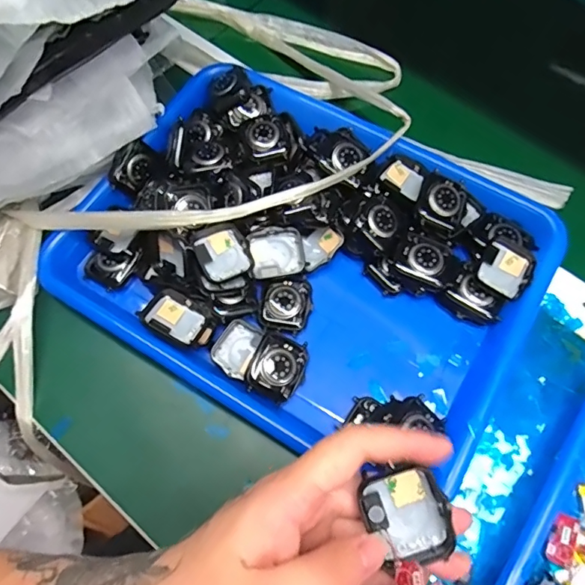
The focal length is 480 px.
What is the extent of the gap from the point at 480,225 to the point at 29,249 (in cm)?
34.2

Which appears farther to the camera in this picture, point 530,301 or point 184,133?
point 184,133

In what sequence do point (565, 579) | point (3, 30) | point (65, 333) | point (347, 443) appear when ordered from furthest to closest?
point (65, 333)
point (565, 579)
point (3, 30)
point (347, 443)

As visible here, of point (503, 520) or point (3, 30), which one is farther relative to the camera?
point (503, 520)

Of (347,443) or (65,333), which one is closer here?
(347,443)

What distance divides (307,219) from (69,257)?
183mm

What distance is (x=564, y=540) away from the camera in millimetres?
288

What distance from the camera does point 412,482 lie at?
0.736 feet

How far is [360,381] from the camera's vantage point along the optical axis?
0.342m

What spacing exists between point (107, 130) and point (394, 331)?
0.258 meters

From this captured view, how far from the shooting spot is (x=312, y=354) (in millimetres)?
348

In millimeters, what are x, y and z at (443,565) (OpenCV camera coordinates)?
(70, 125, 219)

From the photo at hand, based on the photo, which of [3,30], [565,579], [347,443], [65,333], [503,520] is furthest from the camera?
[65,333]

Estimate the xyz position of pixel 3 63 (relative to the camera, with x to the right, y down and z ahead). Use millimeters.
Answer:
(-158, -125, 260)

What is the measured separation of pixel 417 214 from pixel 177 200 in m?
0.178

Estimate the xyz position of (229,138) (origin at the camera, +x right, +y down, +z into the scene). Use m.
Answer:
(-0.052, -0.127, 0.394)

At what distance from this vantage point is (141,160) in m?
0.376

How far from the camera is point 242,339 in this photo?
0.349 m

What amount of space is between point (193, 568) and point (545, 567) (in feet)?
0.728

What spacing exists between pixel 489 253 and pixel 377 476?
0.198 metres

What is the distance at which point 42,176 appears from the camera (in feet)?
1.122

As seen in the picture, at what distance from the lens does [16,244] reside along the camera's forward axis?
0.356 meters

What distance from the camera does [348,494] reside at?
0.739 ft
